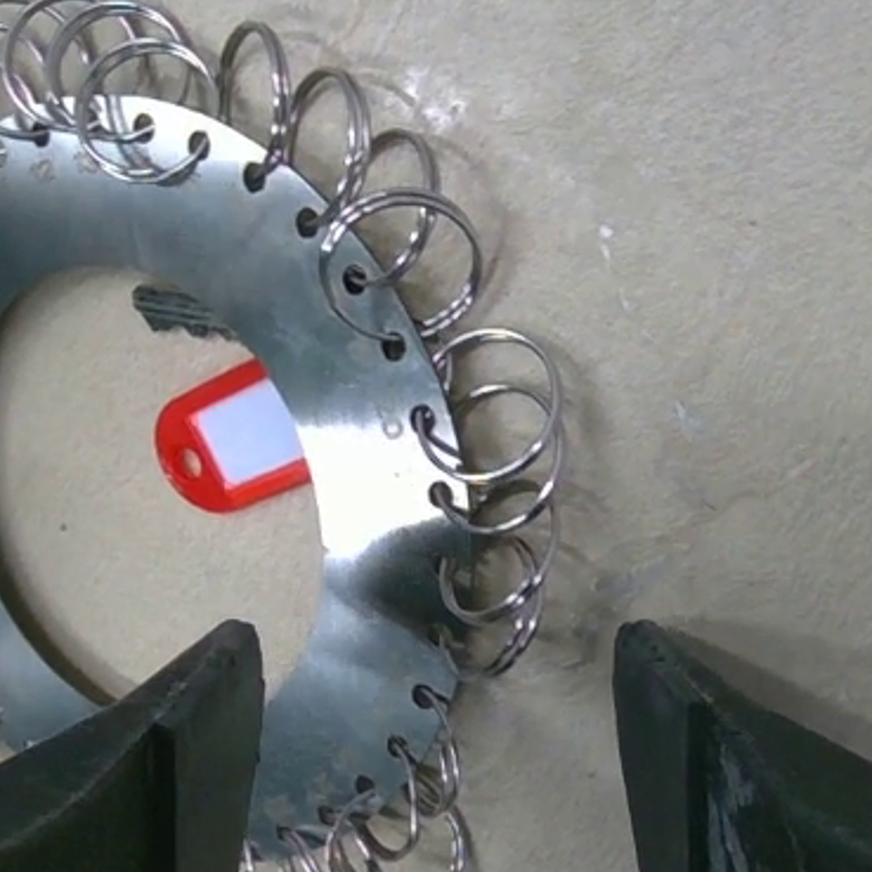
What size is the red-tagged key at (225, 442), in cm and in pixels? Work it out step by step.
Physical size ~ 2.2 cm
Edges: (196, 385), (256, 503)
Size in pixels = sqrt((256 - 196)**2 + (503 - 385)**2) = 132 px
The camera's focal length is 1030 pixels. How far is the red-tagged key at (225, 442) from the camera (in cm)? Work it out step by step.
Distance = focal length * physical size / size in pixels = 1030 * 2.2 / 132 = 17.2 cm
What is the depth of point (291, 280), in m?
0.156
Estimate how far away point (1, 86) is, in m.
0.181
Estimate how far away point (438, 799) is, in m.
0.177
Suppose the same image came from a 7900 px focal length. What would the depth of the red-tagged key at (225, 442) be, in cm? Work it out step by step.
Distance = focal length * physical size / size in pixels = 7900 * 2.2 / 132 = 131.7 cm
